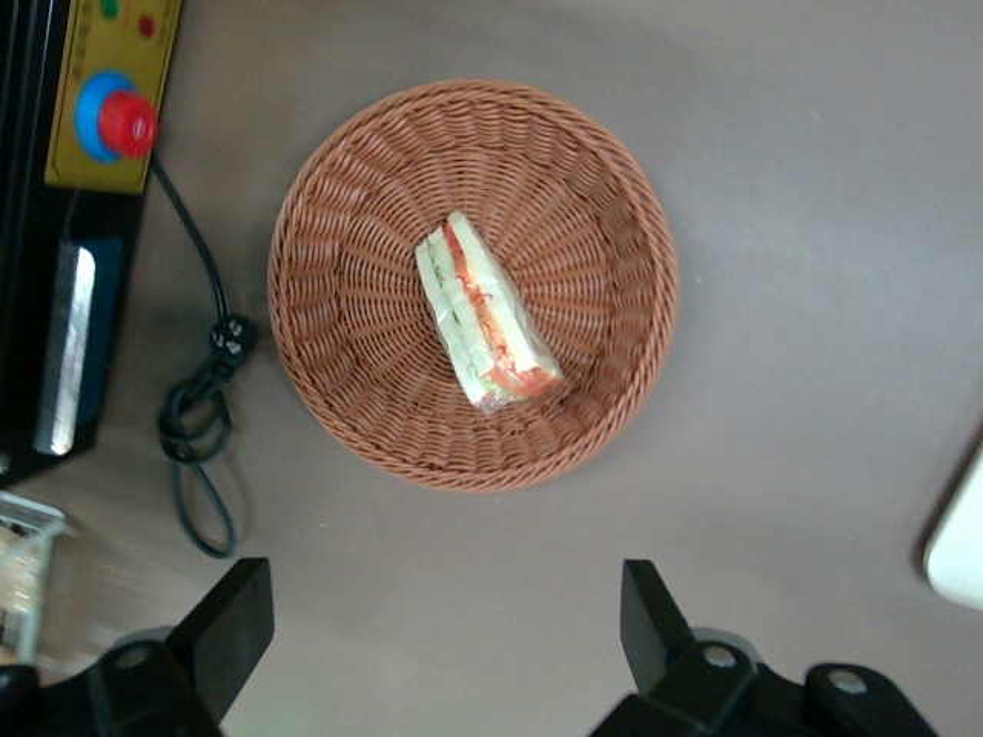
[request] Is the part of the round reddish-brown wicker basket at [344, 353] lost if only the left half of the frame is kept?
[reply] no
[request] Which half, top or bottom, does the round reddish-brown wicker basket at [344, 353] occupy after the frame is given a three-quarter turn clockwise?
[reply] bottom
